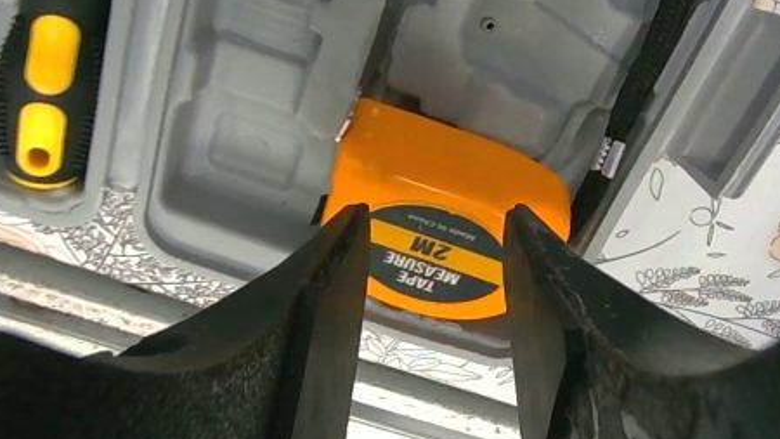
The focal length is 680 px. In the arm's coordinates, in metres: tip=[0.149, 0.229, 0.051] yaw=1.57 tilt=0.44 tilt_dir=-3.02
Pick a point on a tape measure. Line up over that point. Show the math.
Tape measure: at (441, 184)
Where the gripper would land: (439, 183)
Offset right in the image ≈ 0.000 m
Offset up in the image ≈ -0.001 m
Image right, in the arm's axes = (cos(yaw), sin(yaw)) = (cos(1.57), sin(1.57)) = (0.001, 1.000)
Image up, in the arm's axes = (-sin(yaw), cos(yaw)) = (-1.000, 0.001)
Move = offset right * image right + offset up * image up = 0.000 * (0.001, 1.000) + (-0.001) * (-1.000, 0.001) = (0.001, 0.000) m
New position = tip + move = (0.149, 0.229) + (0.001, 0.000) = (0.150, 0.229) m
Distance to move = sqrt(0.001^2 + 0.000^2) = 0.001 m
Lined up before moving (within 0.02 m)? 0.001 < 0.02, so yes
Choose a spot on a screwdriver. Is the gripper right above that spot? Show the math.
Screwdriver: at (47, 68)
Where the gripper would land: (439, 183)
Offset right in the image ≈ -0.093 m
Offset up in the image ≈ 0.028 m
Image right, in the arm's axes = (cos(yaw), sin(yaw)) = (cos(1.57), sin(1.57)) = (0.001, 1.000)
Image up, in the arm's axes = (-sin(yaw), cos(yaw)) = (-1.000, 0.001)
Move = offset right * image right + offset up * image up = -0.093 * (0.001, 1.000) + 0.028 * (-1.000, 0.001) = (-0.028, -0.093) m
New position = tip + move = (0.149, 0.229) + (-0.028, -0.093) = (0.121, 0.136) m
Distance to move = sqrt((-0.028)^2 + (-0.093)^2) = 0.097 m
Lined up (within 0.02 m)? 0.097 >= 0.02, so no
